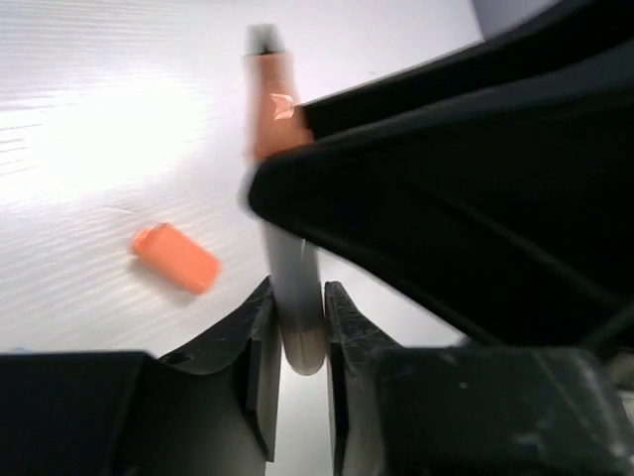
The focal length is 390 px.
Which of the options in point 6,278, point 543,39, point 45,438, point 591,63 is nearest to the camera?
point 45,438

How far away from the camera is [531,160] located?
0.070m

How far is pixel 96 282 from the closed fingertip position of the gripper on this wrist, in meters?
0.109

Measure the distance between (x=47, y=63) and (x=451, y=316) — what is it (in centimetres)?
21.6

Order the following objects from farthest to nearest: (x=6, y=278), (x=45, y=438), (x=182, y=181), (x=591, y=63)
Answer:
(x=182, y=181)
(x=6, y=278)
(x=591, y=63)
(x=45, y=438)

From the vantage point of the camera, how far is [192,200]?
22.6 centimetres

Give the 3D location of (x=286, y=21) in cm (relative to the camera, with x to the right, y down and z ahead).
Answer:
(-2.6, -17.3, 29.9)

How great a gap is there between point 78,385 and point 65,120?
19.9cm

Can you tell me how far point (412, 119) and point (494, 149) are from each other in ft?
0.052

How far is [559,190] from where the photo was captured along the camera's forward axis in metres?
0.071

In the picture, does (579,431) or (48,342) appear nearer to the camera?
(579,431)

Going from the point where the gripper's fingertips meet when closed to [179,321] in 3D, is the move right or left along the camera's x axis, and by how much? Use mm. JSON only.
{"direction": "left", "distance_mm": 70}

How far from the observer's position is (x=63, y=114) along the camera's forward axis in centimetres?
18.7

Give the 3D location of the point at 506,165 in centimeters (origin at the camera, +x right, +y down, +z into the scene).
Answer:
(3.4, -1.4, 7.1)

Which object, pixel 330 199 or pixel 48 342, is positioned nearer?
pixel 330 199

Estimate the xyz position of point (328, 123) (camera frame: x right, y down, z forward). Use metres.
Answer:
(0.002, -0.029, 0.095)

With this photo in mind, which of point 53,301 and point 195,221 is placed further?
point 195,221

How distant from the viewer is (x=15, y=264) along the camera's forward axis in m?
0.166

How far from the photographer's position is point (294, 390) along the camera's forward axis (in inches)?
9.95

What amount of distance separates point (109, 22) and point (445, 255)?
0.226 metres

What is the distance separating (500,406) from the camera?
32 millimetres

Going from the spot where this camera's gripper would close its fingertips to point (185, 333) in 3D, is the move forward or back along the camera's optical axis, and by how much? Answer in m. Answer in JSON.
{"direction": "forward", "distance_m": 0.062}

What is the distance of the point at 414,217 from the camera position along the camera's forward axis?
0.078 metres

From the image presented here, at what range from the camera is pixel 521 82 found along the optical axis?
0.227 feet

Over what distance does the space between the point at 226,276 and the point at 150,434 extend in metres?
0.206

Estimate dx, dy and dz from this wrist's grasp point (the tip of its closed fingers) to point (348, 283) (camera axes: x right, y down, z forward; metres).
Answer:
(0.028, 0.014, 0.152)

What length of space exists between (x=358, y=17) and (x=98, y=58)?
25.0cm
